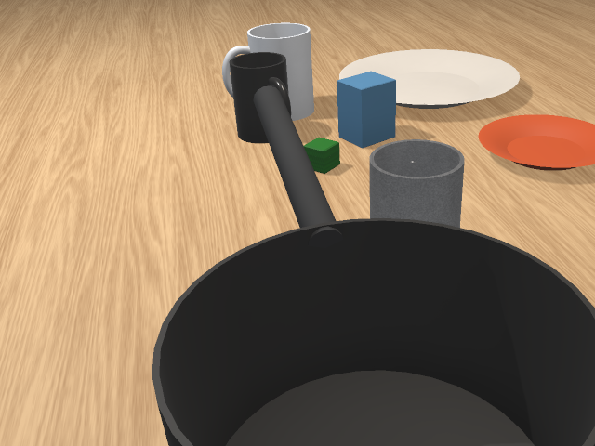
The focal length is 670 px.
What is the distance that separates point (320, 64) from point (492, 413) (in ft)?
2.457

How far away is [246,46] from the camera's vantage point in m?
0.818

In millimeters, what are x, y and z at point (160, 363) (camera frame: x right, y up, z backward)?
(-59, -60, -289)

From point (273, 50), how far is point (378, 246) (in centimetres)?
46.8

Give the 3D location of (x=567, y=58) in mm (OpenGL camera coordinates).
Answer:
(416, 254, -1005)

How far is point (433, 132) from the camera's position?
78.2cm

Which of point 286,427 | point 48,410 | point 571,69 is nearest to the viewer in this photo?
point 286,427

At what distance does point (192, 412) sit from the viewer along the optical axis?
343 millimetres

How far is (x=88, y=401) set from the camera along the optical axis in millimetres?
434

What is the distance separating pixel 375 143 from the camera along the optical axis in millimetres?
761

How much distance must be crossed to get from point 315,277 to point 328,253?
1.7cm

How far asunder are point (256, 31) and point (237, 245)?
1.197 ft

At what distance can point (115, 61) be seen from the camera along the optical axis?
1119mm

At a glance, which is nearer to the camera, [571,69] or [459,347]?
[459,347]

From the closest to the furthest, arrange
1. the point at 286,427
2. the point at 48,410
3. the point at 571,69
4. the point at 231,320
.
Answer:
the point at 231,320 < the point at 286,427 < the point at 48,410 < the point at 571,69

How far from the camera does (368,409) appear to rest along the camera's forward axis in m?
0.404

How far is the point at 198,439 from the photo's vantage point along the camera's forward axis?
1.154ft

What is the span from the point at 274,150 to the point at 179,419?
0.198 meters

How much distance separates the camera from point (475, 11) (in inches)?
51.10

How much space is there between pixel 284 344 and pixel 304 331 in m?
0.015

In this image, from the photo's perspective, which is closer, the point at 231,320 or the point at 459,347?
the point at 231,320

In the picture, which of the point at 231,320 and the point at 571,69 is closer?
the point at 231,320

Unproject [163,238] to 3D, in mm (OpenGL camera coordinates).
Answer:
(-121, -14, -607)
